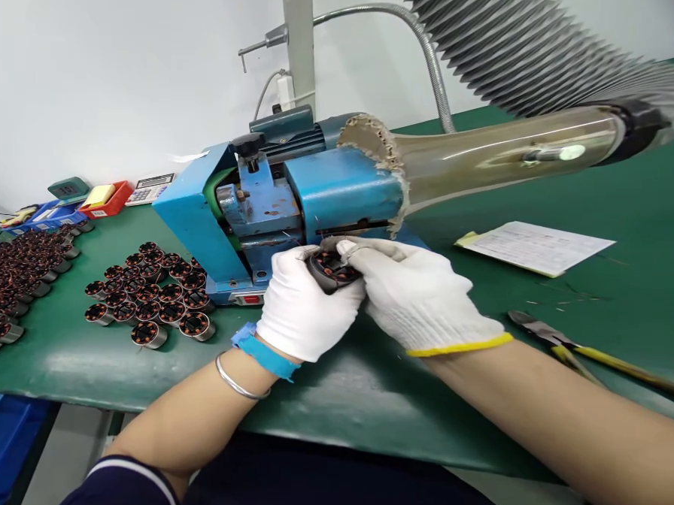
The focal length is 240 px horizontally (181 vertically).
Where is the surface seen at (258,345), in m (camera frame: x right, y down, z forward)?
(-0.061, 0.113, 0.214)

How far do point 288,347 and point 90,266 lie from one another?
624 millimetres

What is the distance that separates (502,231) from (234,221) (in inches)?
14.83

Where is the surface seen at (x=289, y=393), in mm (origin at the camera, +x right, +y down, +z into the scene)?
(-51, 240, 319)

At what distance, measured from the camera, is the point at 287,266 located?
0.735 feet

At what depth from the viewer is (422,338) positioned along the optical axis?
22.2 cm

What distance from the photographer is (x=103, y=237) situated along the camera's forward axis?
1.710 ft

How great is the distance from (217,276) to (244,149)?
0.22 metres

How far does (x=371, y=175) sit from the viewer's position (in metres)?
0.25

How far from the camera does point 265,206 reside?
0.820ft

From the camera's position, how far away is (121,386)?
22.8 cm

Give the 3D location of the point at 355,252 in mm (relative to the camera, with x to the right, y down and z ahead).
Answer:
(14, -1, 246)

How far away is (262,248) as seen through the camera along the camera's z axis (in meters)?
0.28

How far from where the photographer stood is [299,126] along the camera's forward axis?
0.41m

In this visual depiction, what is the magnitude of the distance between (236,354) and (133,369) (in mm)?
199

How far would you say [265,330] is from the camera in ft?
0.74

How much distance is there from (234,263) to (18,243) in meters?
0.86
